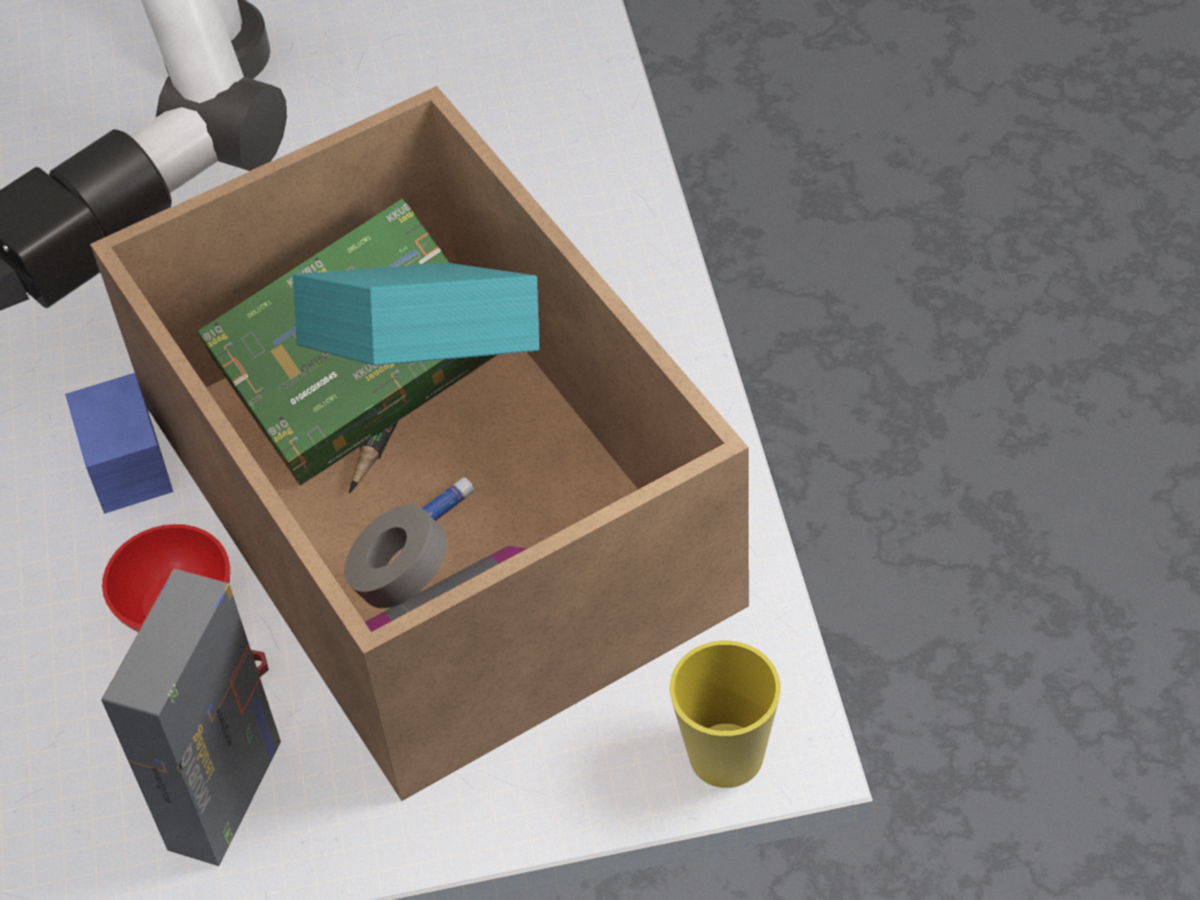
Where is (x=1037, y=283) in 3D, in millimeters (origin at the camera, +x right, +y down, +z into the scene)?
(507, -193, 2590)

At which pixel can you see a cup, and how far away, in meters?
(725, 702), 1.387 meters

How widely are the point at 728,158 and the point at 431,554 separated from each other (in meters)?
1.435

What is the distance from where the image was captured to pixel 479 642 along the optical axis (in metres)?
1.310

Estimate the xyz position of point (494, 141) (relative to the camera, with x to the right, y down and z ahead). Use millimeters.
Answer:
(-82, -240, 1739)

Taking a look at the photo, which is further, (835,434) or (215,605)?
(835,434)

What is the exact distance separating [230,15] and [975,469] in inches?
40.72

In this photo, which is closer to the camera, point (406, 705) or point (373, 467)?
point (406, 705)

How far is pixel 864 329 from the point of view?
256.1 centimetres

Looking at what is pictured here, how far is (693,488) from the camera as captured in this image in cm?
132.4

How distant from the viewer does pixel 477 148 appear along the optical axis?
149.3 cm

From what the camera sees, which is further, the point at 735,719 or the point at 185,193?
the point at 185,193

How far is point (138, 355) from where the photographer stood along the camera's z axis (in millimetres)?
1502

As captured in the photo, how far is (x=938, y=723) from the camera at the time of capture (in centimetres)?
223.9

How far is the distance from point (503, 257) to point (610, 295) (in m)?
0.161

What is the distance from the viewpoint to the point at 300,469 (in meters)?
1.501

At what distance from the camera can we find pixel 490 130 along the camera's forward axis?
1.746m

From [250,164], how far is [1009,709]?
1028mm
